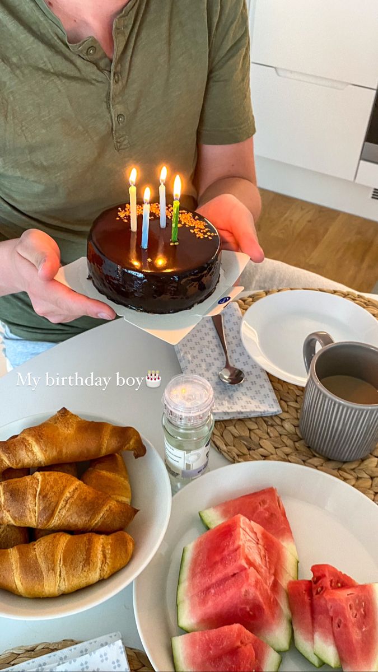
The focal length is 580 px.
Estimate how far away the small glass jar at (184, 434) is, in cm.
76.2
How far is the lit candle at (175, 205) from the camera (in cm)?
86.9
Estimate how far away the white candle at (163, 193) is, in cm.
87.4
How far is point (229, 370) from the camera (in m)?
0.95
